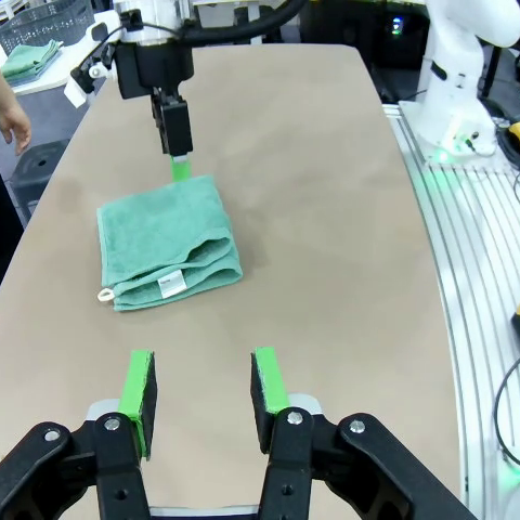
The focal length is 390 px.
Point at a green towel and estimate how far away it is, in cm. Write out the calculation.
Location: (167, 233)
Endpoints: (102, 263), (230, 225)
Size in pixels = √((230 - 102)² + (263 - 225)²) = 134 px
Physical size ≈ 17.0 cm
Distance from the camera = focal length × physical size / size in pixels = 390 × 17.0 / 134 = 49.5 cm
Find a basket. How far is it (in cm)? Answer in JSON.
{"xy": [61, 21], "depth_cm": 99.4}
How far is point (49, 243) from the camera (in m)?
0.56
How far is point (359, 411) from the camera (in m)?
0.36
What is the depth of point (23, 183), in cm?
143.5
